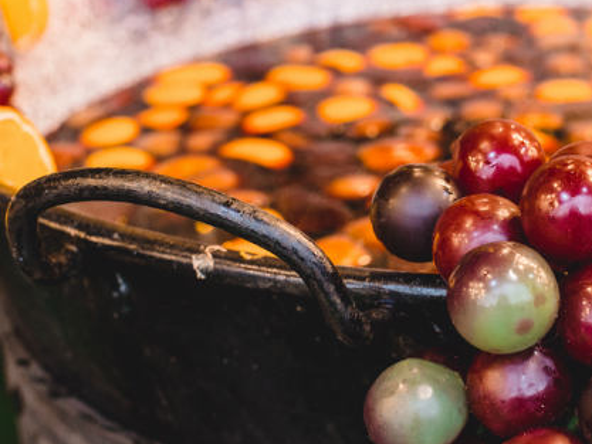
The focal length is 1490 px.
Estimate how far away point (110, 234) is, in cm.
49.1
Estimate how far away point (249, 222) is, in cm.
44.4
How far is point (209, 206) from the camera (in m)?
0.444
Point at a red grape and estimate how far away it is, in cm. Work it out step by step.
Pixel: (571, 209)
Opposite edges: (561, 264), (581, 156)
Span in pixels = √((581 - 561)² + (264 - 156)²) = 110 px
Actual span ≈ 3.3 cm
Distance = focal length · actual span / span in pixels = 1490 · 3.3 / 110 = 44.7 cm
